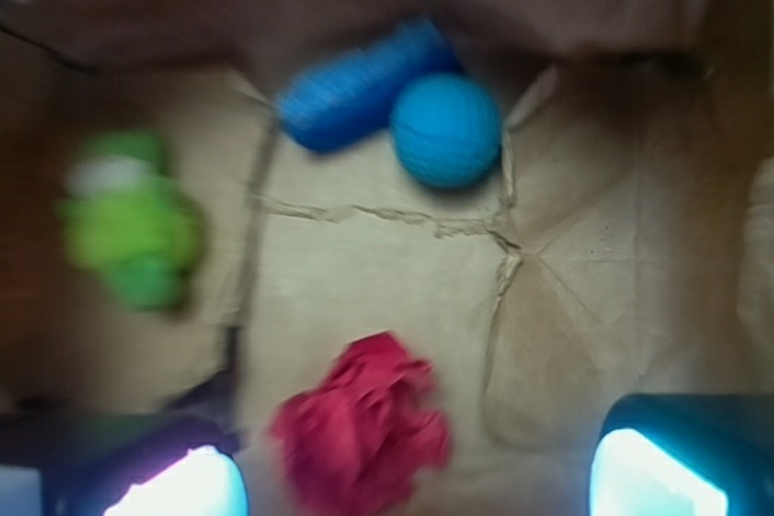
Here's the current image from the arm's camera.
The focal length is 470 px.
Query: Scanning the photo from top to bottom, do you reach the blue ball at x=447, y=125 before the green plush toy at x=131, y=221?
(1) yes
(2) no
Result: (1) yes
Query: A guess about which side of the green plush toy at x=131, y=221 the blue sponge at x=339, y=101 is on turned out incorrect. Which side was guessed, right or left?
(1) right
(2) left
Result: (2) left
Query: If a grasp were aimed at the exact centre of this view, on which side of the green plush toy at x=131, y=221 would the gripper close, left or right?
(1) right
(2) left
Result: (1) right
